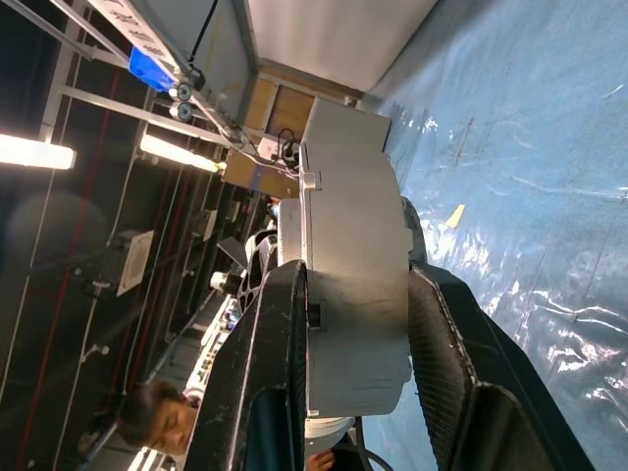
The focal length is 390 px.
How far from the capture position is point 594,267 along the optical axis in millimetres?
199

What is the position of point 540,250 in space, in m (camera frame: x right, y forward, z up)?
(0.146, 0.245, -0.007)

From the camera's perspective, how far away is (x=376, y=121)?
2.769 feet

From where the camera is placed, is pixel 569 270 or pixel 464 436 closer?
pixel 464 436

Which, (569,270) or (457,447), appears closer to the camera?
(457,447)

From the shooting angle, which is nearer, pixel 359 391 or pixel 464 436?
pixel 464 436

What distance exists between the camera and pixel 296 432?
0.211ft

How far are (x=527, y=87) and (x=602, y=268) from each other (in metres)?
0.20

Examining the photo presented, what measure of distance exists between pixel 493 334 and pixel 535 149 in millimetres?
272

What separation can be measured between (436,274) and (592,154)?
208 mm

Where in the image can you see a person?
(157,422)

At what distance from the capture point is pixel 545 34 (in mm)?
322

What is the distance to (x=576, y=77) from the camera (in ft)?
0.87

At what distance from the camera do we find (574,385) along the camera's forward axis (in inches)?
7.51

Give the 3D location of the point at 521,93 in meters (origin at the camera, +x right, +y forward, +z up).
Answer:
(0.182, 0.330, 0.126)

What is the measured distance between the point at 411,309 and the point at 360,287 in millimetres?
13

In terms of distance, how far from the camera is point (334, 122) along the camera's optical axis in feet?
2.77

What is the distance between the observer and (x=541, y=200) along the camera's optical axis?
0.26 m
